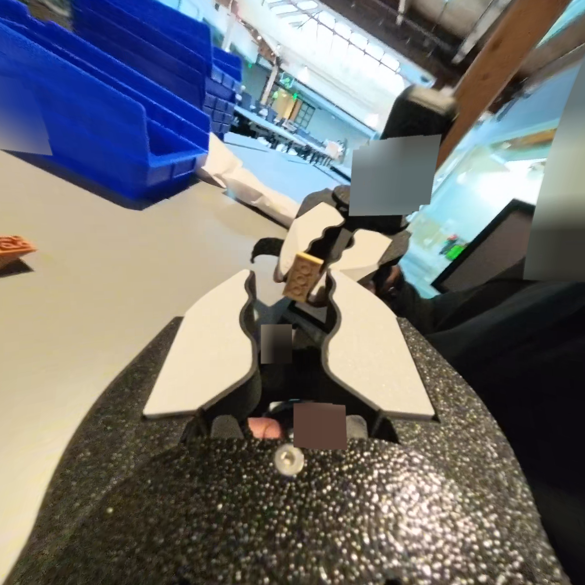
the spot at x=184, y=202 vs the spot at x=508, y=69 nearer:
The spot at x=184, y=202
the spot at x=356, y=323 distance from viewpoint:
8.9 cm
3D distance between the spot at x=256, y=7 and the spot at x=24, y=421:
748.1 cm
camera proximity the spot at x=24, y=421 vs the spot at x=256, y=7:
The spot at x=24, y=421
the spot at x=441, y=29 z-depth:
429.4 cm
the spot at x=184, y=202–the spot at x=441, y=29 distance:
656.7 cm
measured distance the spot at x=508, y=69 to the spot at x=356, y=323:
176.9 cm
